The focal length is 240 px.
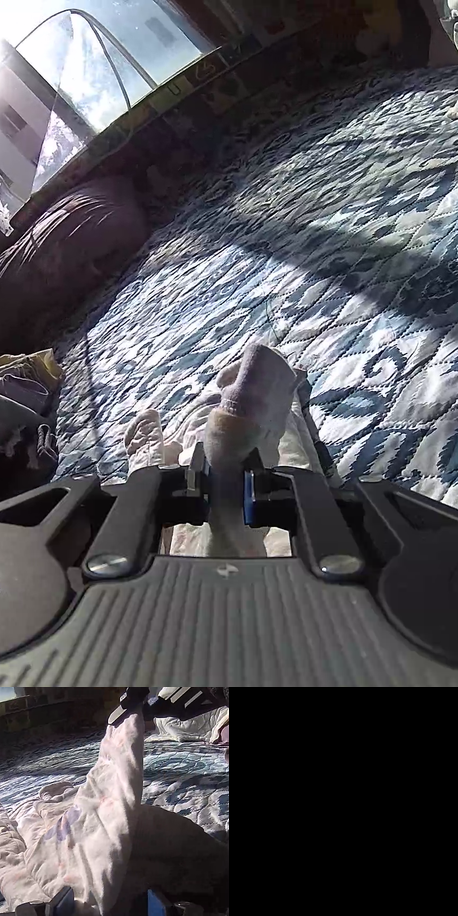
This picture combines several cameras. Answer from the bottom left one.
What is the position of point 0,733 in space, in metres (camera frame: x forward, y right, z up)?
(1.606, -0.832, 0.528)

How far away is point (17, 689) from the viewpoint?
1650 mm

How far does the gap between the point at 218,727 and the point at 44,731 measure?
1.368 metres

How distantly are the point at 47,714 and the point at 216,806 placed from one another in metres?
1.715

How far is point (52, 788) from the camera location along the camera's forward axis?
441 millimetres

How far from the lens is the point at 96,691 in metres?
1.885

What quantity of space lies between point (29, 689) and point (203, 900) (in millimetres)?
1901

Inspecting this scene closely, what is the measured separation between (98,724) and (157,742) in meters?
1.085

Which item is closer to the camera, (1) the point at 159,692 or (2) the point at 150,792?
(2) the point at 150,792

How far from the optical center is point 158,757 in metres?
0.682

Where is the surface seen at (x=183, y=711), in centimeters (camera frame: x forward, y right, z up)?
(23.4, 7.1, 9.6)

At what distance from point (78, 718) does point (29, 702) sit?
434mm

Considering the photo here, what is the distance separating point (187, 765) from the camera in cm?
56.9

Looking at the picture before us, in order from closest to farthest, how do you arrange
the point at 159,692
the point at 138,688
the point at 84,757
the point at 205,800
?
the point at 138,688 → the point at 205,800 → the point at 84,757 → the point at 159,692

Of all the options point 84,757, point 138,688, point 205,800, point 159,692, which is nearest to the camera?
point 138,688

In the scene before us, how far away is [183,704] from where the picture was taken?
8.99 inches

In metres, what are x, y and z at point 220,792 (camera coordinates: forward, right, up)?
(0.382, 0.178, 0.020)

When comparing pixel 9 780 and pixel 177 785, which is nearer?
pixel 177 785

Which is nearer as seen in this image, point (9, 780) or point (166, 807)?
point (166, 807)

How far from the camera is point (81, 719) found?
1.913m

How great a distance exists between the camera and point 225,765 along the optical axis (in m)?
0.541

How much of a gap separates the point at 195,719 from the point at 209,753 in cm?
28.6

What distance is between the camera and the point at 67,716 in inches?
72.81
